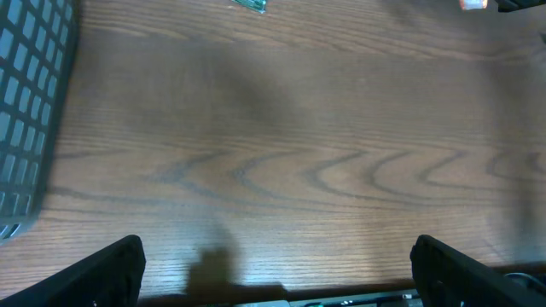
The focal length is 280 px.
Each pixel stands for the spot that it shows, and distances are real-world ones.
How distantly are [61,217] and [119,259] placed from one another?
0.36 metres

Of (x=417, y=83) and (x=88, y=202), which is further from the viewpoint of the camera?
(x=417, y=83)

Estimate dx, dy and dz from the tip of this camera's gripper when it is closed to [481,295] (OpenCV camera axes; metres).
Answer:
(0.046, -0.003, -0.036)

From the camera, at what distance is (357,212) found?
0.43 meters

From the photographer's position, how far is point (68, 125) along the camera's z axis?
1.241 ft

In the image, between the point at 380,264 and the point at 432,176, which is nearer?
the point at 380,264

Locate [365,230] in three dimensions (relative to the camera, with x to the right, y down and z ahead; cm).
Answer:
(14.0, 11.8, 42.6)

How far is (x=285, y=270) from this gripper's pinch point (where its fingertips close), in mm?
325

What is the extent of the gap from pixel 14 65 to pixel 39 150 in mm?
110

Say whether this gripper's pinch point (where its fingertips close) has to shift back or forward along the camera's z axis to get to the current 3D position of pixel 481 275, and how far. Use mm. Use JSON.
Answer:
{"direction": "back", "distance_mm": 30}

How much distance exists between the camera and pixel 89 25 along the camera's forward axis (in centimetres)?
41.2

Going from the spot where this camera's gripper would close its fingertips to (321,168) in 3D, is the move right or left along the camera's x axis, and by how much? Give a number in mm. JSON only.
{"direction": "right", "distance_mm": 73}

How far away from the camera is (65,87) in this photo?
0.38 meters

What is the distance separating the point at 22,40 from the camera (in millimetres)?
282

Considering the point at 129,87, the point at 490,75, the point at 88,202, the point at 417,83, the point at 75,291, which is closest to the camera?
the point at 75,291

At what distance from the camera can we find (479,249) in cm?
45.5

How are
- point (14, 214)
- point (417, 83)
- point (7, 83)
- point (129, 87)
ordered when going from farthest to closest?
point (417, 83), point (129, 87), point (14, 214), point (7, 83)

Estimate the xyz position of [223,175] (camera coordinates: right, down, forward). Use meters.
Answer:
(-0.074, 0.031, 0.404)

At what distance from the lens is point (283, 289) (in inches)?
15.22

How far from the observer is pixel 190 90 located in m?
0.42

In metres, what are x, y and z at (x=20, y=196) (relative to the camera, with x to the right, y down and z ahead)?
(-0.285, 0.047, 0.306)

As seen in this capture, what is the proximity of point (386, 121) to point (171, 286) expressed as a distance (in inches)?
16.27

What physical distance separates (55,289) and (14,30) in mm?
327

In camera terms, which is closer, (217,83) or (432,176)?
(217,83)

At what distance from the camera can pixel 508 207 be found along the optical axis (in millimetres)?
482

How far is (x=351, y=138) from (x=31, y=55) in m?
0.43

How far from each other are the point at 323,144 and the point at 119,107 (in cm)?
31.0
